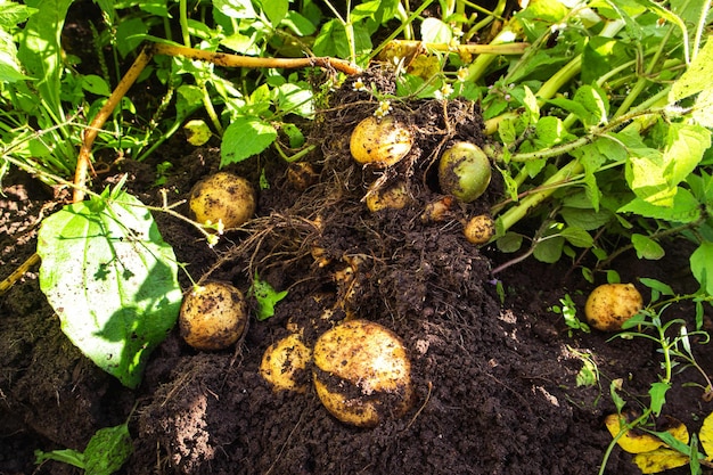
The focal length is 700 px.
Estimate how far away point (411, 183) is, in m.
0.623
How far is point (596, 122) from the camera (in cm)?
57.5
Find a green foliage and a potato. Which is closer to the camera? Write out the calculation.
Green foliage: at (111, 280), depth ~ 61.1 cm
Potato: at (362, 373), depth ~ 52.7 cm
Comparison: 52.7 < 61.1
Closer to the camera: potato
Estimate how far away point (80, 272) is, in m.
0.604
